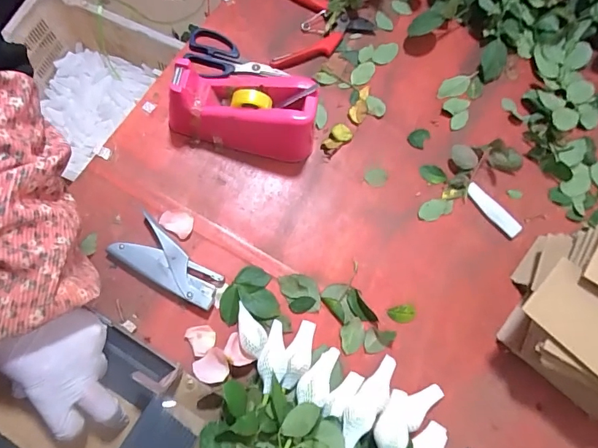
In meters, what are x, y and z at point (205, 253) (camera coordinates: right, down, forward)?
(-0.129, 0.039, 0.556)

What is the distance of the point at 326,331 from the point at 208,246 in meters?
0.19

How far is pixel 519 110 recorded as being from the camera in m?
0.67

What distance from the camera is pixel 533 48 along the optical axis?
68.7 centimetres

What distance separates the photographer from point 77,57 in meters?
1.24

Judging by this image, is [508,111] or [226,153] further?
[508,111]

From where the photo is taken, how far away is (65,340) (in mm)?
328

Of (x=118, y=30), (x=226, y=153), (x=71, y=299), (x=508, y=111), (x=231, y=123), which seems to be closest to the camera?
(x=71, y=299)

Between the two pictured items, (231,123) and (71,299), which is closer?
(71,299)

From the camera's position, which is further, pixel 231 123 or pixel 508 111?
pixel 508 111

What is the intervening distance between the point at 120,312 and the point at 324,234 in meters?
0.29

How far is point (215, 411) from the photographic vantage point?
49.0cm

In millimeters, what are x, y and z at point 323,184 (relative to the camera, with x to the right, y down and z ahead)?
(33, -59, 609)

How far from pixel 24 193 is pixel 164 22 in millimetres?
1570

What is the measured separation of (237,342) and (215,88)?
1.096ft

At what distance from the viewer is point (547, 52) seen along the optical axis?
0.68m

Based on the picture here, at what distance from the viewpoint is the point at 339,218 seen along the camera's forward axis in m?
0.60

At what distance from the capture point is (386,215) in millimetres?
607

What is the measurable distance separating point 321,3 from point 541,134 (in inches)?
15.38

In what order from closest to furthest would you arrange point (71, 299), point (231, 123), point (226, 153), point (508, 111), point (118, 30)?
point (71, 299), point (231, 123), point (226, 153), point (508, 111), point (118, 30)

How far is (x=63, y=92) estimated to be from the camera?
4.128ft

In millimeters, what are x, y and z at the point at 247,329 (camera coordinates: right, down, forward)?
(-66, 131, 516)

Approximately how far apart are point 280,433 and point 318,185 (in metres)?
0.32
